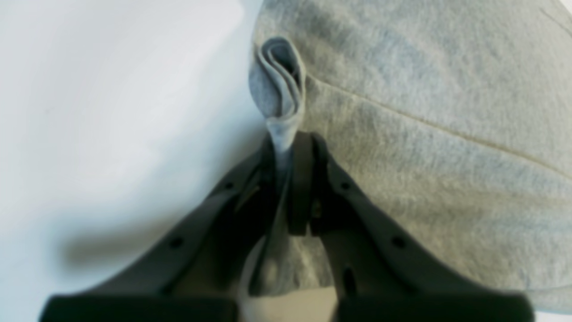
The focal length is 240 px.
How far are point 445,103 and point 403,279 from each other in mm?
140

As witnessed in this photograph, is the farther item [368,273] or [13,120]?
[13,120]

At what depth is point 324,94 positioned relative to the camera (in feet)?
0.43

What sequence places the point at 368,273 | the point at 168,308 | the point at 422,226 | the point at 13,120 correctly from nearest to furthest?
the point at 168,308 < the point at 368,273 < the point at 13,120 < the point at 422,226

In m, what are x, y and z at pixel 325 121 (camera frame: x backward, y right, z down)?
(-0.131, 0.019, -0.023)

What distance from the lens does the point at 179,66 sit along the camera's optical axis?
0.393 ft

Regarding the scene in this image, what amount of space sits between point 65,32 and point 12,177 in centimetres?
6.8

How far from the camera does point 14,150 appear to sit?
0.10 meters

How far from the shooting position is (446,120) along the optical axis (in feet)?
0.51

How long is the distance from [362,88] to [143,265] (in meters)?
0.13

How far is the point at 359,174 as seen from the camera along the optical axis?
0.13m

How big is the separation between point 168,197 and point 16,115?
72mm

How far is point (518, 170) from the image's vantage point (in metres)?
0.16

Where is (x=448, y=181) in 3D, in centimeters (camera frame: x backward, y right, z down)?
(-14.9, 9.8, 1.1)

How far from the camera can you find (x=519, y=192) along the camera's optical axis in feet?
0.53

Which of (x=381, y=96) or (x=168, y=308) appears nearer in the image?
(x=168, y=308)

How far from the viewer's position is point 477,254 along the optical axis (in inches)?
5.96

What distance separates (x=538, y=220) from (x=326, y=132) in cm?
15.9

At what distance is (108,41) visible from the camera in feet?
0.37

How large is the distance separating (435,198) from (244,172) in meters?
0.12

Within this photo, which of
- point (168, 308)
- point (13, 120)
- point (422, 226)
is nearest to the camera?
point (168, 308)

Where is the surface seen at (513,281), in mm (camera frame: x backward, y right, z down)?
(-154, 144, 76)

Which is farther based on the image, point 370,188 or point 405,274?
point 370,188
